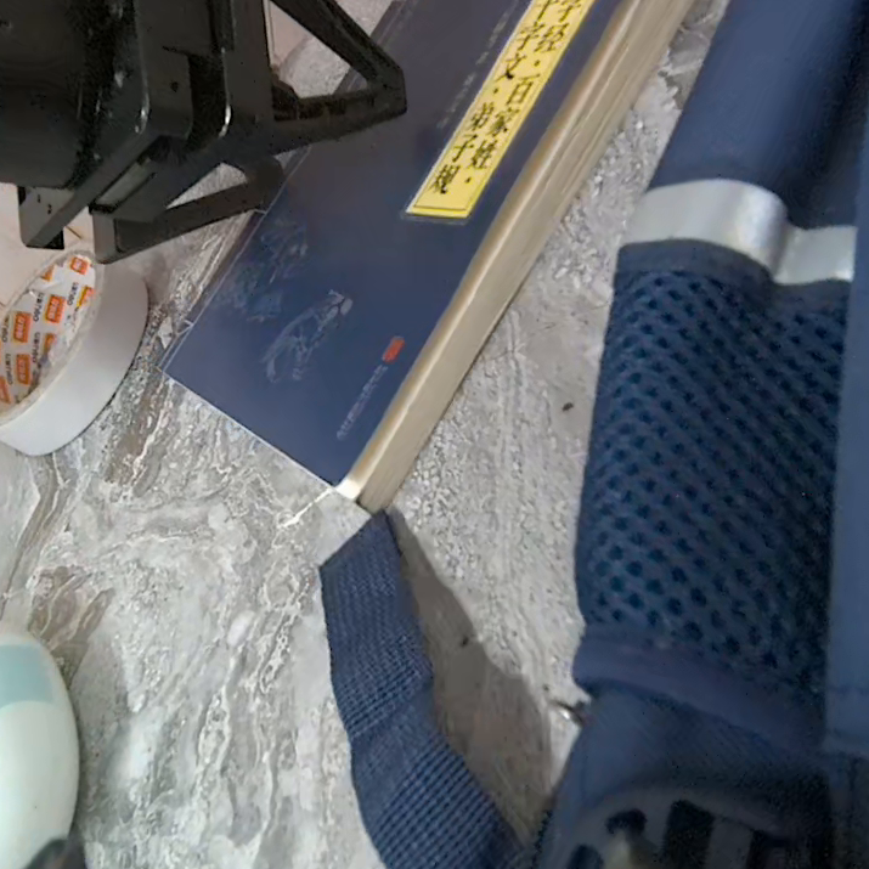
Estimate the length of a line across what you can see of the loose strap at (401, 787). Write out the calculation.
Actual size ≈ 2.4 cm
Edge pixels: (358, 805), (463, 762)
Size in the image = √((463 − 358)² + (805 − 762)²) = 113 px
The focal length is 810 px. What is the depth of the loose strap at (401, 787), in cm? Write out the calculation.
Distance from the camera = focal length × actual size ÷ size in the image = 810 × 2.4 ÷ 113 = 17.2 cm
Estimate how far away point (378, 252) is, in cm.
25.1
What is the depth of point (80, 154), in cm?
22.5
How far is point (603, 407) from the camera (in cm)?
13.1
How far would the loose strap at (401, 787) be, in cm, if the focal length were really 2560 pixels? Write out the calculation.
Distance from the camera = focal length × actual size ÷ size in the image = 2560 × 2.4 ÷ 113 = 54.4 cm
